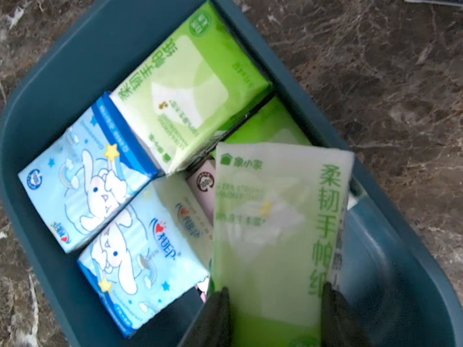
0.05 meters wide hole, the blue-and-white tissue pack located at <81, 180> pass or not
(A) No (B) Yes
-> (A) No
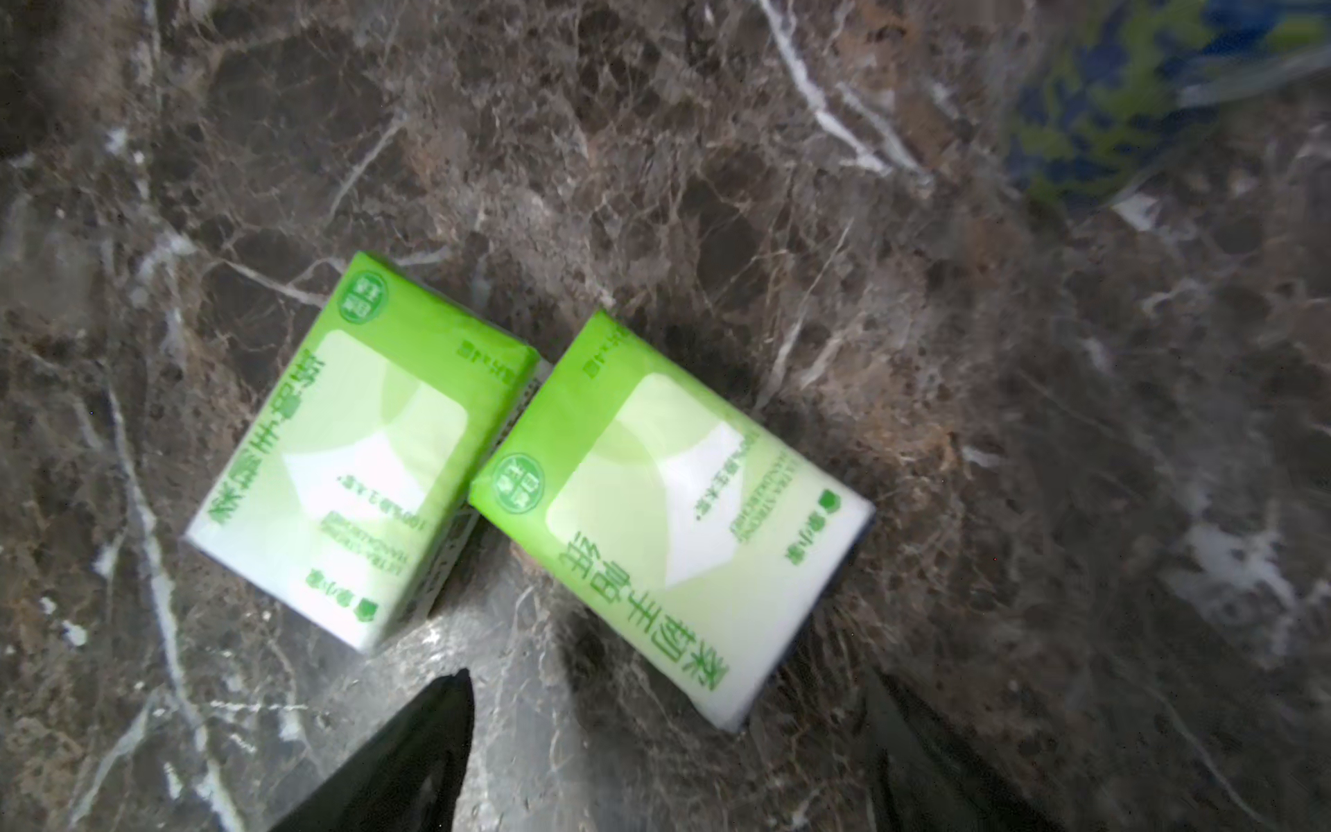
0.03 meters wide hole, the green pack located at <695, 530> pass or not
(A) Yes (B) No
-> (B) No
